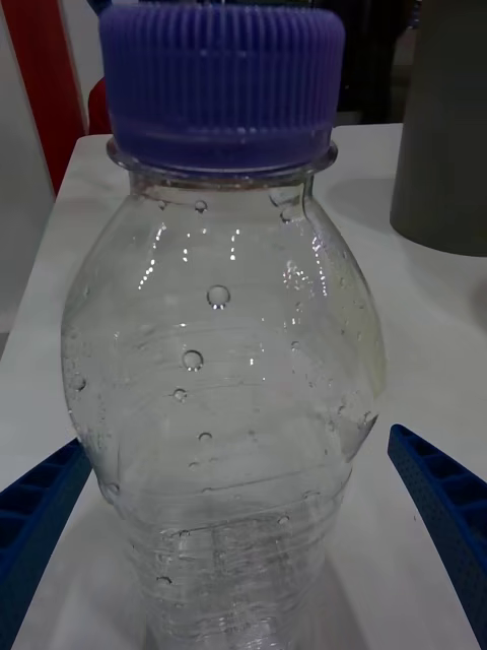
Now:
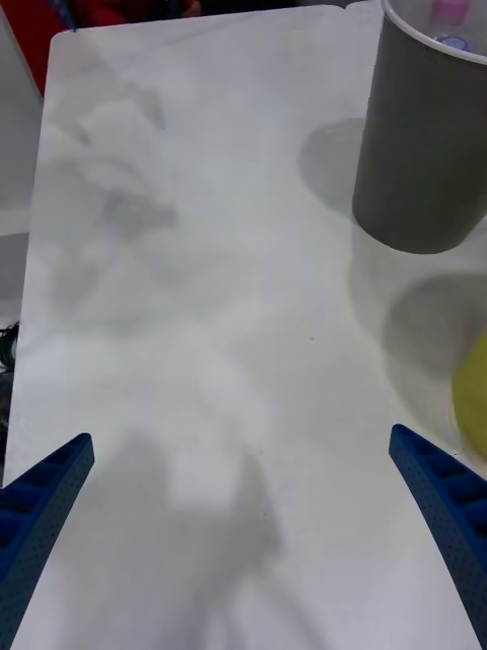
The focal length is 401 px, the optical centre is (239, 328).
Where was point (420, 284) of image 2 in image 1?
out of view
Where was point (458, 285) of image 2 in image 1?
out of view
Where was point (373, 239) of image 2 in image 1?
[424, 248]
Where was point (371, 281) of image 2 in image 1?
[437, 277]
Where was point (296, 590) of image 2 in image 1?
out of view
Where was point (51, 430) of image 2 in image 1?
[46, 423]
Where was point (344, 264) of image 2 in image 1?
[401, 265]
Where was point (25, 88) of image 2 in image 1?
[43, 189]
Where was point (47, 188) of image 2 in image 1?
[64, 214]
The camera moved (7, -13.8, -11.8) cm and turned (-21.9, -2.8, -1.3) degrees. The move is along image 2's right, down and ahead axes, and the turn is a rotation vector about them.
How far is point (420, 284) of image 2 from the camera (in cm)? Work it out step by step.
Same point in image 1: out of view, so can't triangulate
Depth by eye ≈ 46.4 cm
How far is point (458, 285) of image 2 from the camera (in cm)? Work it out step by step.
Same point in image 1: out of view, so can't triangulate
Depth by eye ≈ 46.3 cm
